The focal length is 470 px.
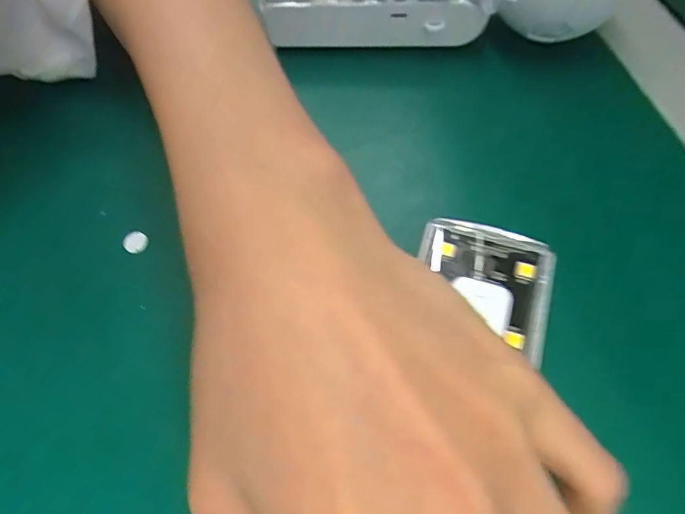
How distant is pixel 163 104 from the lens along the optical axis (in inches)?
6.23

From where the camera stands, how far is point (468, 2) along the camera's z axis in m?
0.212

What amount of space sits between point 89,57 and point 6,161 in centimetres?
6.8

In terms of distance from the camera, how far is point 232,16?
0.179 m

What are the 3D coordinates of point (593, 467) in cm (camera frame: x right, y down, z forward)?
(6.4, 5.4, 11.9)

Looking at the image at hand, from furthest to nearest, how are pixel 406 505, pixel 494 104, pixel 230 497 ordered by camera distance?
pixel 494 104, pixel 230 497, pixel 406 505

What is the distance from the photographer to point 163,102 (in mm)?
158

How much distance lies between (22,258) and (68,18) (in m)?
0.109

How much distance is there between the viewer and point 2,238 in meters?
0.222

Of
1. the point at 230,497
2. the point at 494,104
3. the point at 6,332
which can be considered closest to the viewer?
the point at 230,497

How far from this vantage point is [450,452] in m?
0.095

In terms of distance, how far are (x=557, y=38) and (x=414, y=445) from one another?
0.216 metres

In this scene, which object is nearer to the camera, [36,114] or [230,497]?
[230,497]

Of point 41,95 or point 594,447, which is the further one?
point 41,95

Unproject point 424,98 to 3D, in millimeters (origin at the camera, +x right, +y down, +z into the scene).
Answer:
(45, -87, 258)

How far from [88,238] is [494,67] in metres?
0.204

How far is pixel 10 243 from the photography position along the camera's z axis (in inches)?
8.68

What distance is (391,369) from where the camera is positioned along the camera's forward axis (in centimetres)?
10.6

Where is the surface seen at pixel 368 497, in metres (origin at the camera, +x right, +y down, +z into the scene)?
(0.005, 0.047, 0.091)

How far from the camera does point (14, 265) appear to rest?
0.216m

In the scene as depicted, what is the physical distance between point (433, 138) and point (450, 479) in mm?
242

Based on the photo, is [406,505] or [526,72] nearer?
[406,505]

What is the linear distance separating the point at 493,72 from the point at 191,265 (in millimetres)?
173
